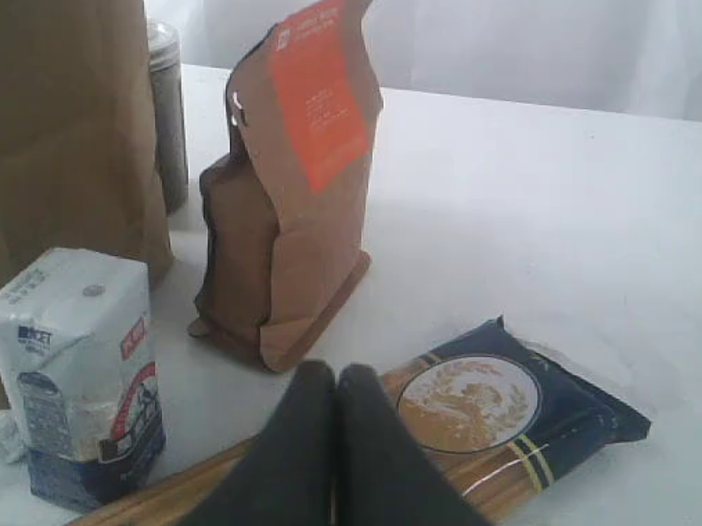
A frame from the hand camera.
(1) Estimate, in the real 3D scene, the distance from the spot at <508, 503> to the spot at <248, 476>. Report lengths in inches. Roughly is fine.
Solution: 9
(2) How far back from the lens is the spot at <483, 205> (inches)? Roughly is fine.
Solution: 21
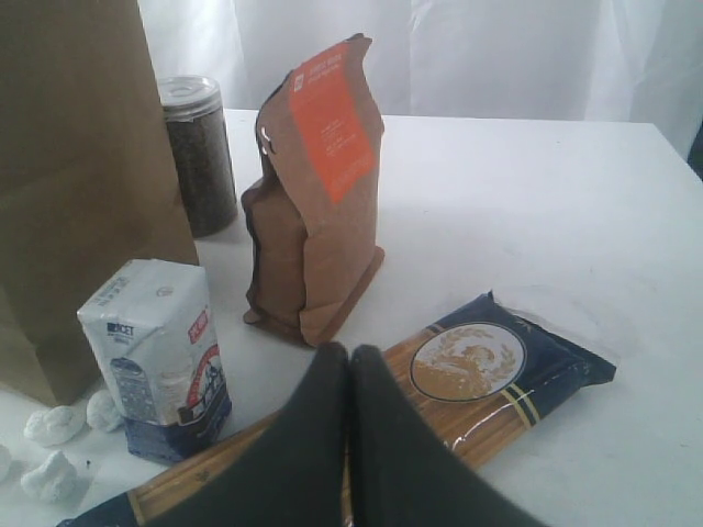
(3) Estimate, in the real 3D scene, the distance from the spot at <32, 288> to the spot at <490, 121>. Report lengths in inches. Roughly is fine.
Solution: 23
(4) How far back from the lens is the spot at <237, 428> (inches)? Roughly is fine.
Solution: 12
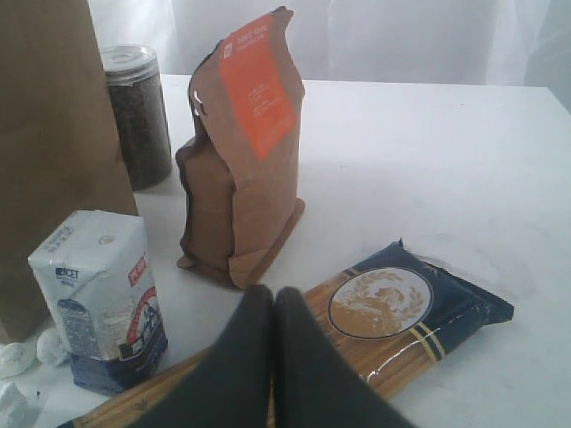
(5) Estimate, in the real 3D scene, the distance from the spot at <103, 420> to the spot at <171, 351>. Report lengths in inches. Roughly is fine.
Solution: 3
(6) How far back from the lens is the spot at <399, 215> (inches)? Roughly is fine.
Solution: 17
